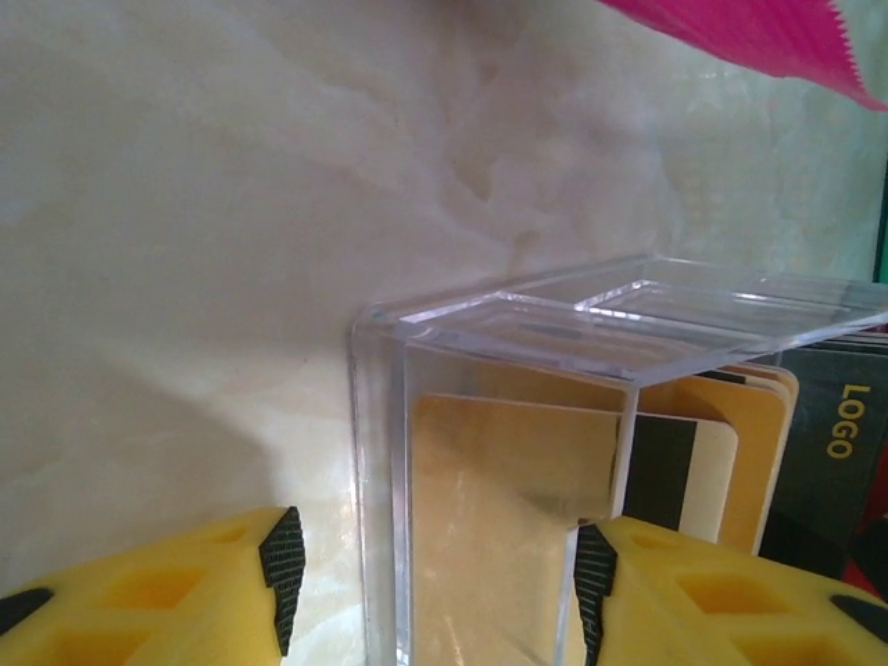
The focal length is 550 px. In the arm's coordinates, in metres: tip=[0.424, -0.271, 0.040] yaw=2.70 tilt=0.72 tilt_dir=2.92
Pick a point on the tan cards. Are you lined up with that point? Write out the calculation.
Tan cards: pixel (507, 473)
Going straight down, the gripper lands at: (366, 481)
Offset right in the image ≈ 0.012 m
Offset up in the image ≈ 0.009 m
Image right, in the arm's axes = (cos(yaw), sin(yaw)) = (cos(2.70), sin(2.70)) = (-0.904, 0.427)
Image up, in the arm's axes = (-sin(yaw), cos(yaw)) = (-0.427, -0.904)
Move = offset right × image right + offset up × image up = 0.012 × (-0.904, 0.427) + 0.009 × (-0.427, -0.904) = (-0.015, -0.003) m
Target = tip + move = (0.424, -0.271) + (-0.015, -0.003) = (0.409, -0.274) m
Distance to move = √((-0.015)² + (-0.003)²) = 0.015 m
Lined up (within 0.02 m)? 0.015 < 0.02, so yes
